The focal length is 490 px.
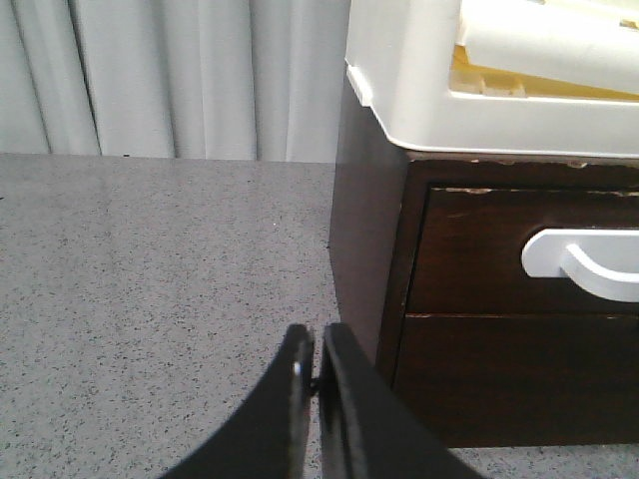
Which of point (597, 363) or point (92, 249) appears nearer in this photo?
point (597, 363)

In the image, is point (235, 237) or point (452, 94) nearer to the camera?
point (452, 94)

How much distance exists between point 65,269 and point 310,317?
247 millimetres

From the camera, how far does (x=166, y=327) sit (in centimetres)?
42.6

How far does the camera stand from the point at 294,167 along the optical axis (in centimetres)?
74.6

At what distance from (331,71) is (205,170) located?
9.00 inches

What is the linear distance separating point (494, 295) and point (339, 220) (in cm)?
21.1

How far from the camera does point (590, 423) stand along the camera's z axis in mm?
338

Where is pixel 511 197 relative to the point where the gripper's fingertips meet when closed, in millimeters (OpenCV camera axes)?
(98, -44, 135)

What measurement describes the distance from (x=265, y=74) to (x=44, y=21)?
282 mm

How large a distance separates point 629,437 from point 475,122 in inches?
10.62

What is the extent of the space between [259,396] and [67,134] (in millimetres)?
739

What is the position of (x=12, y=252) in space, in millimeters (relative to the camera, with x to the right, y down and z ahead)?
(-313, 34, 506)

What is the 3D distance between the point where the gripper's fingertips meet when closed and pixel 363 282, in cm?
22.7

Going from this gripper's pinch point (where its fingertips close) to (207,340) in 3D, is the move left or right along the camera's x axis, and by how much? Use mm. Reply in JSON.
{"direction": "left", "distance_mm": 95}

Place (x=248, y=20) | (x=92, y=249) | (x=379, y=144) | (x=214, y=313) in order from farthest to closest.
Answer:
(x=248, y=20), (x=92, y=249), (x=214, y=313), (x=379, y=144)

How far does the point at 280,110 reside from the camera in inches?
28.29

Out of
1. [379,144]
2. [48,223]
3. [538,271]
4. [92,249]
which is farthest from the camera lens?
[48,223]

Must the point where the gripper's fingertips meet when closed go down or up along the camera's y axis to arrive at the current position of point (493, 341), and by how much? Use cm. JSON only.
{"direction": "down", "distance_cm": 4.0}

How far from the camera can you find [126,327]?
1.385 ft

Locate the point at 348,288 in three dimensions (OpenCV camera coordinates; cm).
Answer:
(2.4, 5.7, 40.6)

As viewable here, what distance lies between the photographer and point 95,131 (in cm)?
71.7

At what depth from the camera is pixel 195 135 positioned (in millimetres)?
729

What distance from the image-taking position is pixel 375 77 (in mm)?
300

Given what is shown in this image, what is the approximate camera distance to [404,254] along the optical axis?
263 millimetres

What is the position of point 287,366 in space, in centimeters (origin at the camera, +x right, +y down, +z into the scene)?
(-0.6, 2.7, 9.0)
